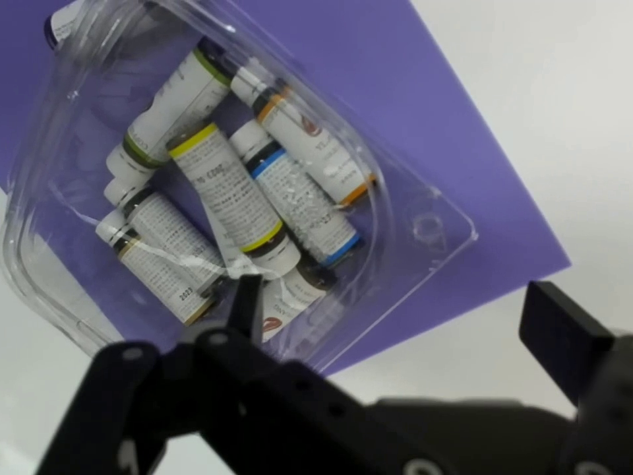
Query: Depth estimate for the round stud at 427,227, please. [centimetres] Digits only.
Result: 18
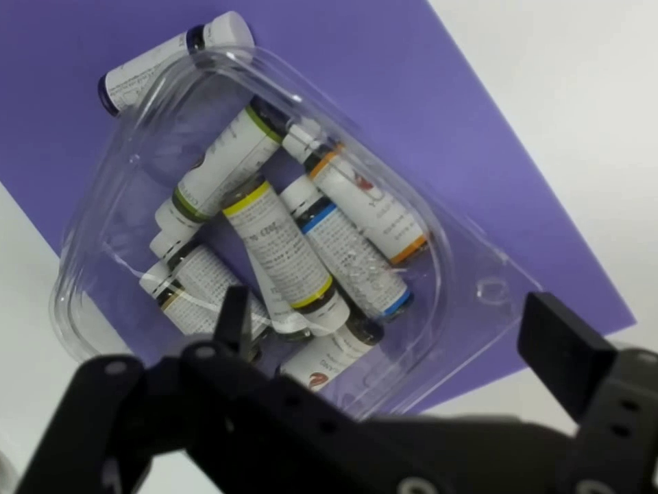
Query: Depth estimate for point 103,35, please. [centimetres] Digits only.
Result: 25
